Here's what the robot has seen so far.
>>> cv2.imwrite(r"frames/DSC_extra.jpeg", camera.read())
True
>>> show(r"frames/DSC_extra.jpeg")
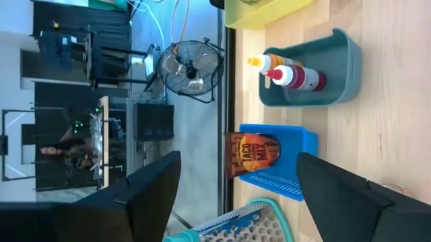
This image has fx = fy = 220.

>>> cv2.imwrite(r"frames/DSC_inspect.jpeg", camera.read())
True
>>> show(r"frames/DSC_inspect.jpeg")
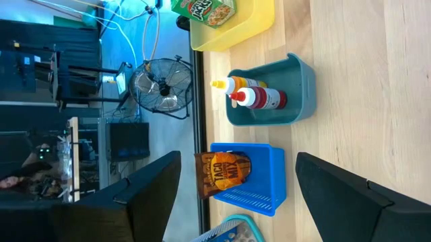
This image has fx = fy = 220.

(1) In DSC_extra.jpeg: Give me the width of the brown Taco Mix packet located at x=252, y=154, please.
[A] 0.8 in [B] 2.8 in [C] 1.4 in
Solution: [B]
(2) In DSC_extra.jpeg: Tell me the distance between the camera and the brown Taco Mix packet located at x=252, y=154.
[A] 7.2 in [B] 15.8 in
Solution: [B]
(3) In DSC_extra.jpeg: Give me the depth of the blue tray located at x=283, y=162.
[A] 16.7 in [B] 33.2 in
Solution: [A]
